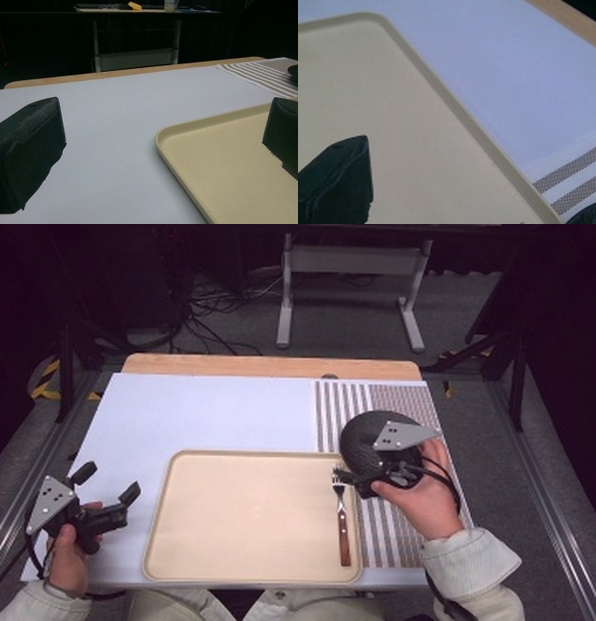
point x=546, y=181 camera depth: 25.6 cm
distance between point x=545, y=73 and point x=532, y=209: 19.1 cm
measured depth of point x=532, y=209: 23.3 cm
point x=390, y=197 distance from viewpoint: 23.5 cm
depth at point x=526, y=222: 22.5 cm
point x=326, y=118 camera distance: 29.0 cm
